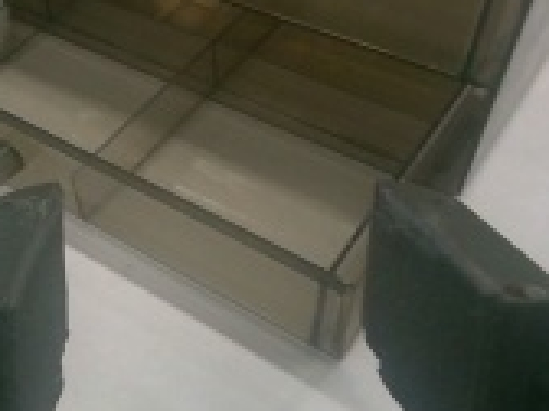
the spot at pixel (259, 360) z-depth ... 6.7 inches
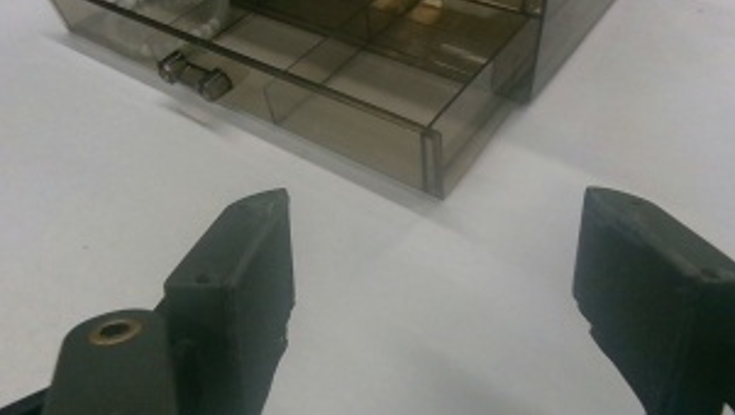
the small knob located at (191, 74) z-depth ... 8.8 inches
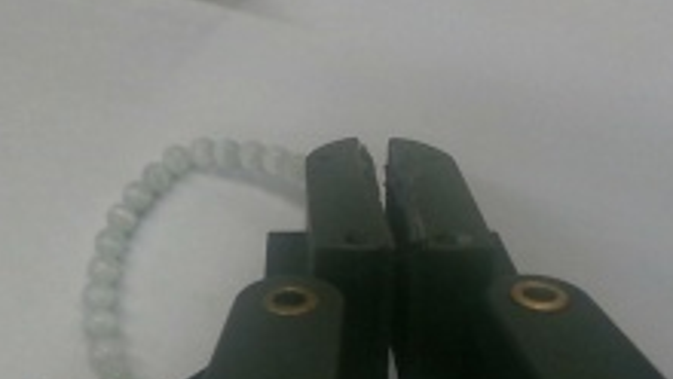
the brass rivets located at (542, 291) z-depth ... 3.0 inches
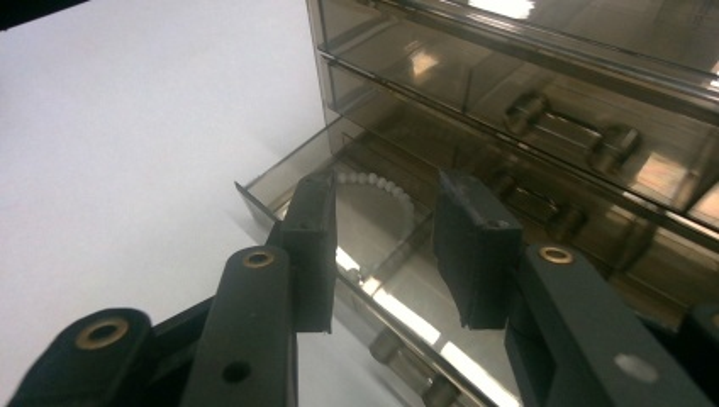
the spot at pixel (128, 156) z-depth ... 9.4 inches
